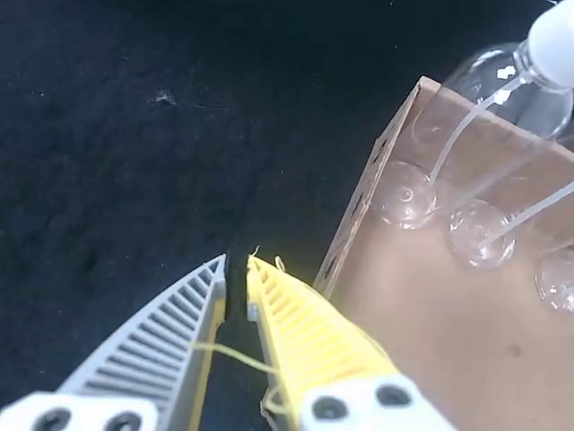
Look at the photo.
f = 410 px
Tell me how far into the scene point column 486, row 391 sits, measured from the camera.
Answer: 0.185 m.
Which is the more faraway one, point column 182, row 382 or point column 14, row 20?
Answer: Point column 14, row 20.
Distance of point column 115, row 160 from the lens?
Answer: 0.212 m.
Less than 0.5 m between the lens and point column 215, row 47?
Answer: Yes.
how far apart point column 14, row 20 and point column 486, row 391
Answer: 0.322 m.
